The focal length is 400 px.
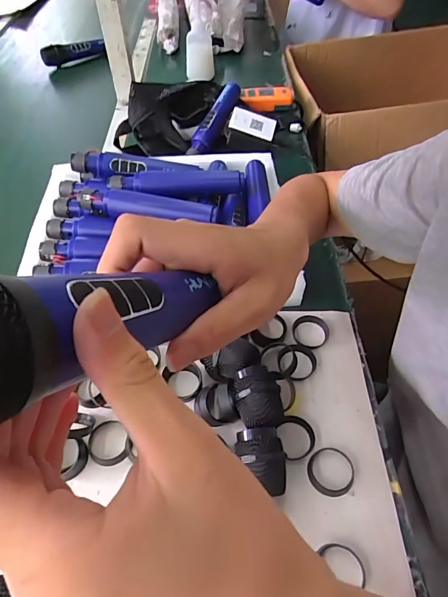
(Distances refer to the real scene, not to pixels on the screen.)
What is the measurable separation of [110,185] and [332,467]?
0.447 meters

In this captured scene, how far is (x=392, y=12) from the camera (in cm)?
112.2

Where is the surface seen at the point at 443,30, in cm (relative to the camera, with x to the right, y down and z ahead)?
(60.0, -73.4, 108.6)

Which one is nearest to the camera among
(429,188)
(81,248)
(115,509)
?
(115,509)

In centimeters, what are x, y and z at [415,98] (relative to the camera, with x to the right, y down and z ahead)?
(57.3, -59.9, 118.9)

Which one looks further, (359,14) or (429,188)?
(359,14)

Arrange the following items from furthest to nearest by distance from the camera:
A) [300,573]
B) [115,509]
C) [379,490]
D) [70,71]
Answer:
[70,71] → [379,490] → [300,573] → [115,509]

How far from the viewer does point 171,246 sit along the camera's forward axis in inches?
7.87

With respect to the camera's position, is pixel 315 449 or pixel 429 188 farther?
pixel 315 449

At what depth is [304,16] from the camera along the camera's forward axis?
1221 mm

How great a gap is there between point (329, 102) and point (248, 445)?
109.4 cm

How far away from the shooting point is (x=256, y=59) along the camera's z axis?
3.421ft

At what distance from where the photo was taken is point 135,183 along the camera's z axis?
54.7 centimetres

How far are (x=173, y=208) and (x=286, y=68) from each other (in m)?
0.677

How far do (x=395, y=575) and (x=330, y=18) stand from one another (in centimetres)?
141.6

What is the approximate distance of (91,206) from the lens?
0.538 meters

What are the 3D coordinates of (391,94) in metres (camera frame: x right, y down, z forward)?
(0.493, -0.600, 1.164)

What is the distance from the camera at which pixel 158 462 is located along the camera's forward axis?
0.120 metres

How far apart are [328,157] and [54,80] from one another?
28.41 inches

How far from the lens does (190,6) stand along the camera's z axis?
1.141 metres

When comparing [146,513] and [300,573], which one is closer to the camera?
[146,513]

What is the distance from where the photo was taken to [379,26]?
46.47 inches

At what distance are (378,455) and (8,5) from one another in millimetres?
2337
